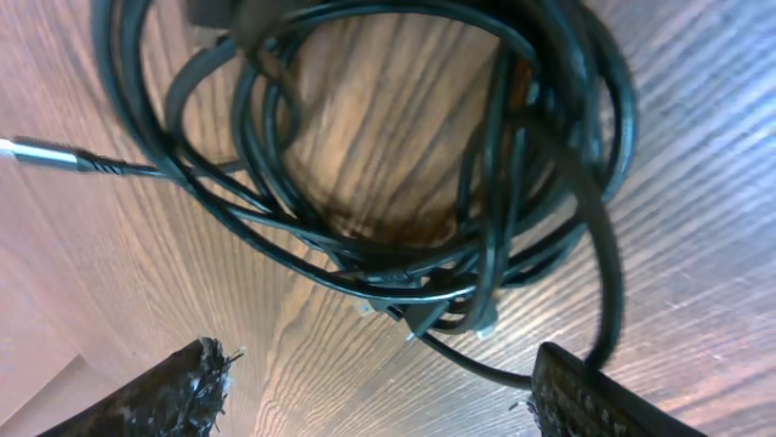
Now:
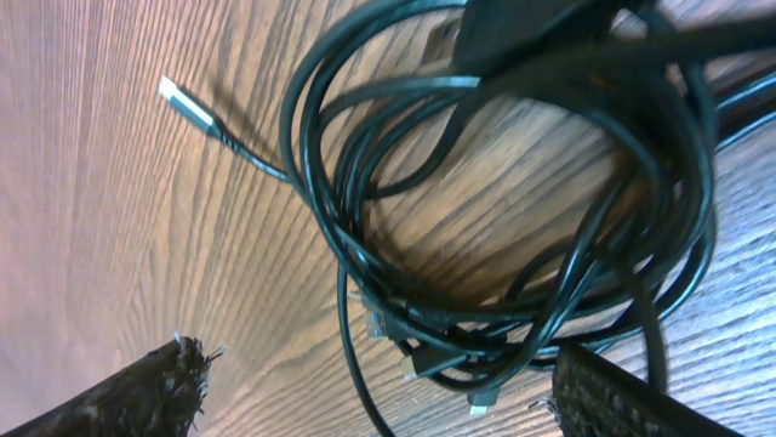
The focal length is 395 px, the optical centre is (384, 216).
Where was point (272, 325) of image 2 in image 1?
[261, 300]
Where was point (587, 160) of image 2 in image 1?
[441, 62]
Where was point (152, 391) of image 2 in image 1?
on the gripper
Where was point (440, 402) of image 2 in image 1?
hidden
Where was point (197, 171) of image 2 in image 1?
[128, 186]
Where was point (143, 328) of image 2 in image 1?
[174, 327]
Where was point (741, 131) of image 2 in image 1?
out of view
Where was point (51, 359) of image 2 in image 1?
[130, 367]
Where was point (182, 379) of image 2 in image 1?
on the gripper
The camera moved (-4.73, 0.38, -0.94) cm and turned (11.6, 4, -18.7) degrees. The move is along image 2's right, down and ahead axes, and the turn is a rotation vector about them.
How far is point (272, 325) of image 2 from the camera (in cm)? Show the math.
In image 1: (261, 300)
Lens distortion: small
With the camera's turn undone = (261, 300) rotated by (-11.6, -4, 18.7) degrees = (186, 337)
Disparity in x = 186 - 272 = -86 px
Pixels from centre = 186 - 384 = -198 px
Depth = (focal length * move right - pixels from centre * move ahead) / disparity = (395 * (-4.73) - (-198) * (-0.94)) / (-86) = (-1868.35 - 186.12) / (-86) = -2054.47 / (-86) = 23.9 cm
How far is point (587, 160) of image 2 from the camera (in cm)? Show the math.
In image 1: (441, 62)
Lens distortion: small
With the camera's turn undone = (441, 62) rotated by (-11.6, -4, 18.7) degrees = (442, 168)
Disparity in x = 442 - 587 = -145 px
Pixels from centre = 442 - 384 = 58 px
Depth = (focal length * move right - pixels from centre * move ahead) / disparity = (395 * (-4.73) - 58 * (-0.94)) / (-145) = (-1868.35 - (-54.52)) / (-145) = -1813.83 / (-145) = 12.5 cm
